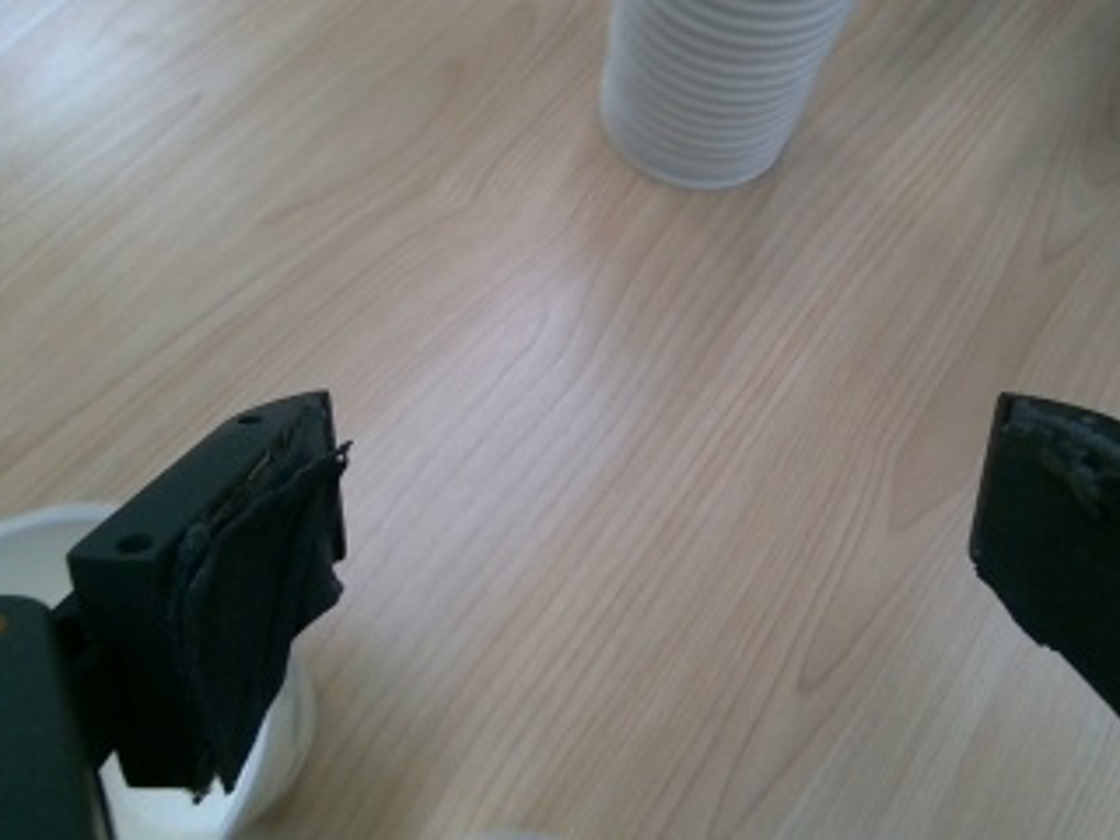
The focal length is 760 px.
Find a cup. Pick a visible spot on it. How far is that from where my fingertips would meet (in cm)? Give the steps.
Where the fingertips would meet: at (645, 470), depth ≈ 11.4 cm
Cup: at (712, 68), depth ≈ 22.8 cm
Forward = object depth − fingertip depth = 22.8 − 11.4 = 11.4 cm
Right of the fingertips ≈ 3.0 cm
Down from the fingertips ≈ -11.4 cm
Total distance = √(forward² + right² + down²) = √(11.4² + 3.0² + (-11.4)²) = 16.4 cm
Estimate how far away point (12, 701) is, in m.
0.055
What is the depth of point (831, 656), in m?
0.219
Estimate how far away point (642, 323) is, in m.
0.254
